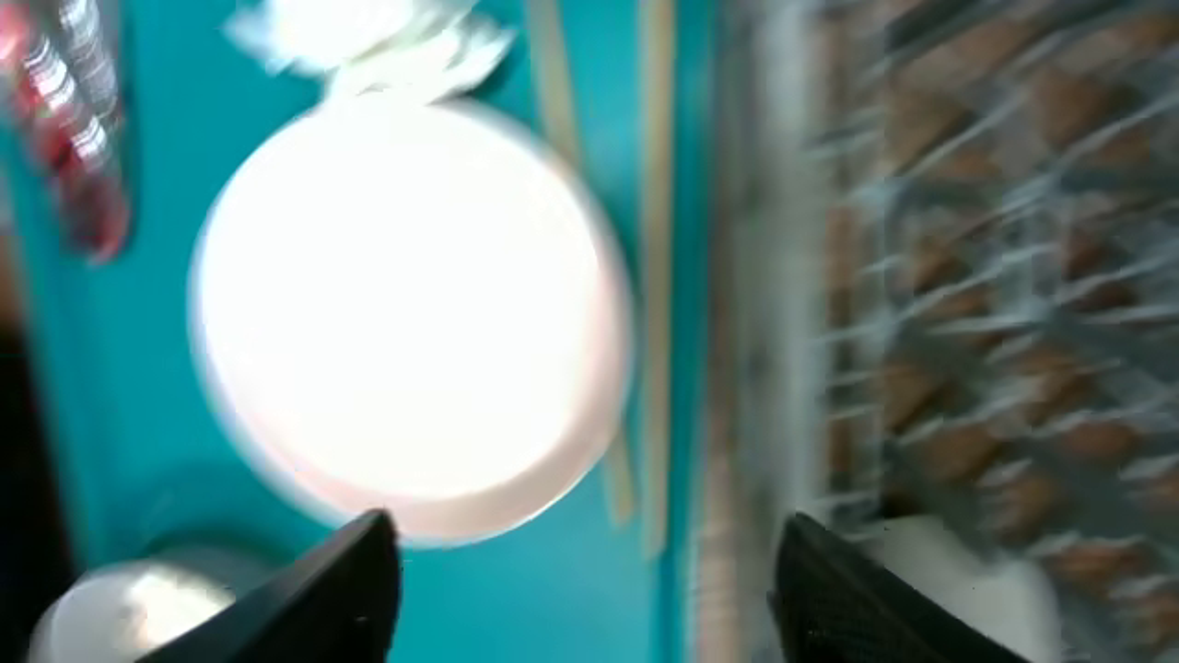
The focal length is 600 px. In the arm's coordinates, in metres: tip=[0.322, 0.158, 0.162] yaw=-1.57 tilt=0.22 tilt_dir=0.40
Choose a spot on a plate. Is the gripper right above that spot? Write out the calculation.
Plate: at (408, 323)
Going straight down, the gripper lands at: (618, 334)
Error right in the picture ≈ -0.093 m
Error up in the picture ≈ -0.001 m
Picture right, in the arm's axes = (cos(yaw), sin(yaw)) = (cos(-1.57), sin(-1.57)) = (0.001, -1.000)
Picture up, in the arm's axes = (-sin(yaw), cos(yaw)) = (1.000, 0.001)
Move = error right · picture right + error up · picture up = -0.093 · (0.001, -1.000) + (-0.001) · (1.000, 0.001) = (-0.001, 0.093) m
New position = tip + move = (0.322, 0.158) + (-0.001, 0.093) = (0.321, 0.251) m
Length of the move = √((-0.001)² + 0.093²) = 0.093 m
Lined up (within 0.02 m)? 0.093 ≥ 0.02, so no
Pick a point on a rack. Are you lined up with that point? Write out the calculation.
Rack: at (931, 277)
Going straight down, the gripper lands at: (618, 334)
Error right in the picture ≈ 0.119 m
Error up in the picture ≈ 0.024 m
Picture right, in the arm's axes = (cos(yaw), sin(yaw)) = (cos(-1.57), sin(-1.57)) = (0.001, -1.000)
Picture up, in the arm's axes = (-sin(yaw), cos(yaw)) = (1.000, 0.001)
Move = error right · picture right + error up · picture up = 0.119 · (0.001, -1.000) + 0.024 · (1.000, 0.001) = (0.024, -0.119) m
New position = tip + move = (0.322, 0.158) + (0.024, -0.119) = (0.346, 0.039) m
Length of the move = √(0.024² + (-0.119)²) = 0.121 m
Lined up (within 0.02 m)? 0.121 ≥ 0.02, so no
